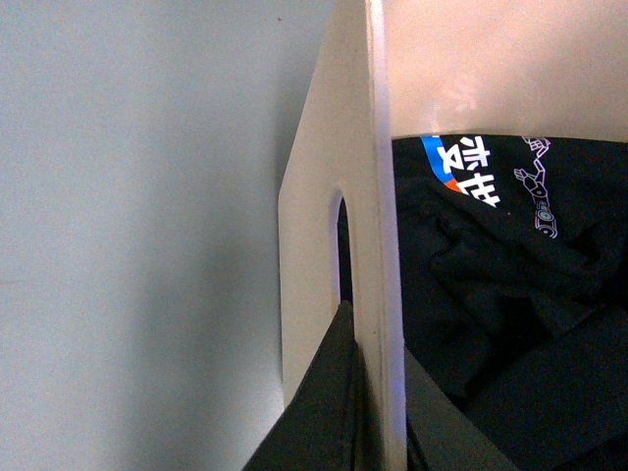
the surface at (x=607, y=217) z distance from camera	0.273 metres.
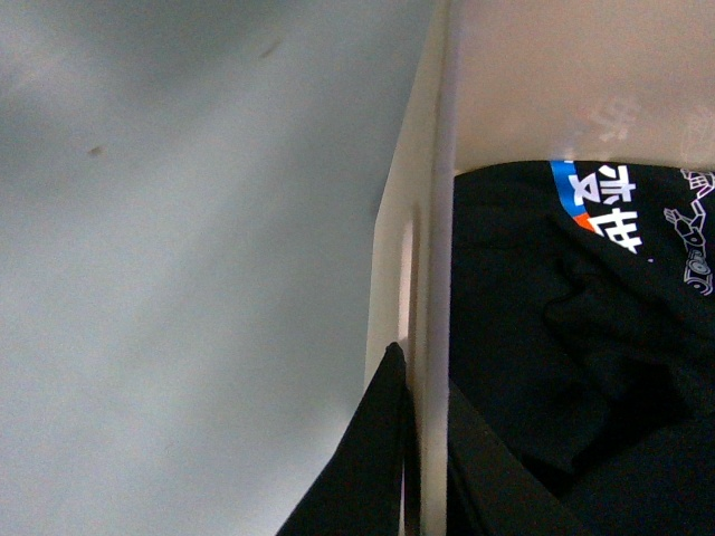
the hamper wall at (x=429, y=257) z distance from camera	0.070 metres.
